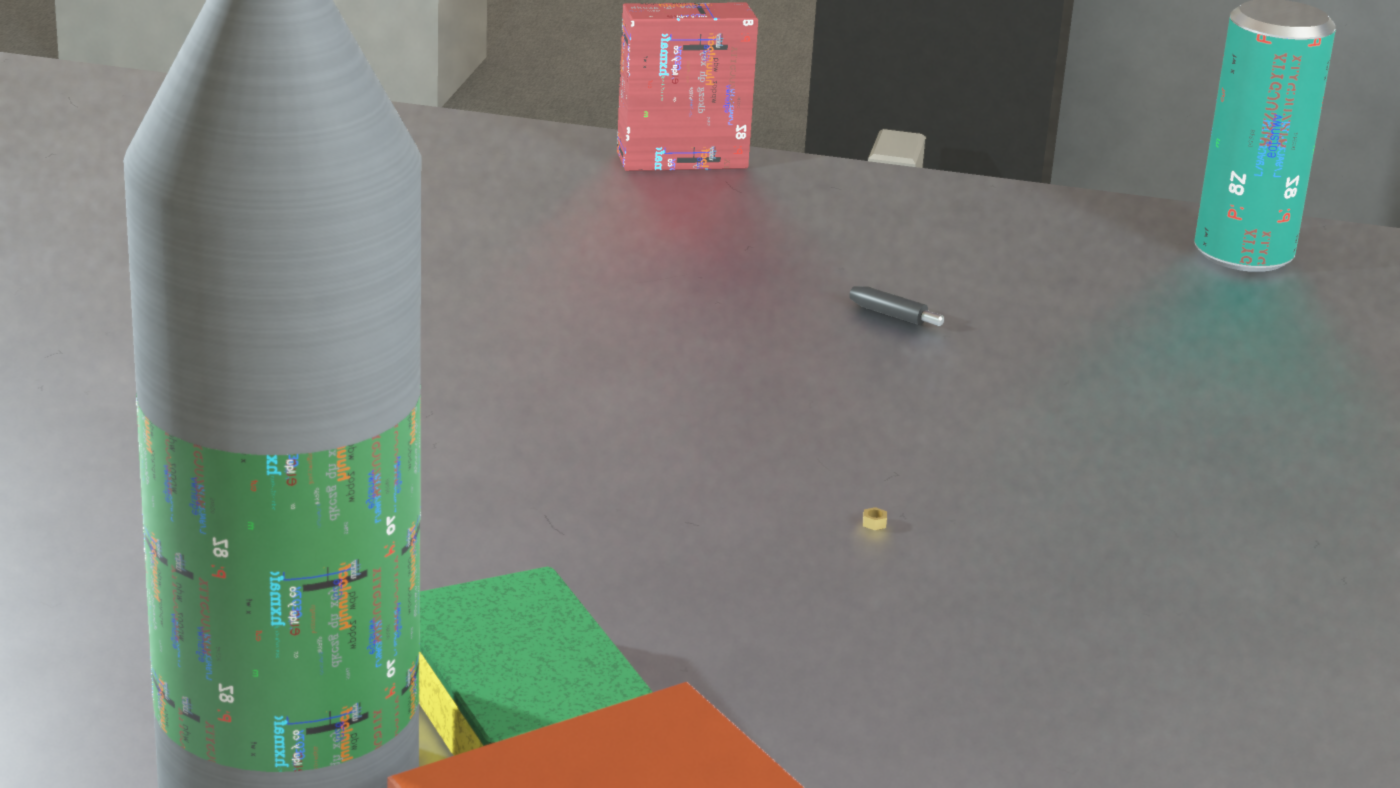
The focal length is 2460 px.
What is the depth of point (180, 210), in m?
0.70
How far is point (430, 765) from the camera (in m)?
0.74
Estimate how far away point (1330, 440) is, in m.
1.12
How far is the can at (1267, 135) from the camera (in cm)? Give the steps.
Real size ≈ 5.2 cm
Edge pixels: (1212, 126), (1314, 143)
Size in pixels = √((1314 − 1212)² + (143 − 126)²) = 103 px
Depth = focal length × real size ÷ size in pixels = 2460 × 5.2 ÷ 103 = 124.2 cm
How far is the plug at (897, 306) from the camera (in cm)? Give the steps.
Real size ≈ 5.0 cm
Edge pixels: (850, 292), (943, 321)
Size in pixels = √((943 − 850)² + (321 − 292)²) = 97 px
Depth = focal length × real size ÷ size in pixels = 2460 × 5.0 ÷ 97 = 126.8 cm
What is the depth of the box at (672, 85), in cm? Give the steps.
Real size ≈ 7.4 cm
Edge pixels: (620, 84), (753, 89)
Size in pixels = √((753 − 620)² + (89 − 84)²) = 133 px
Depth = focal length × real size ÷ size in pixels = 2460 × 7.4 ÷ 133 = 136.9 cm
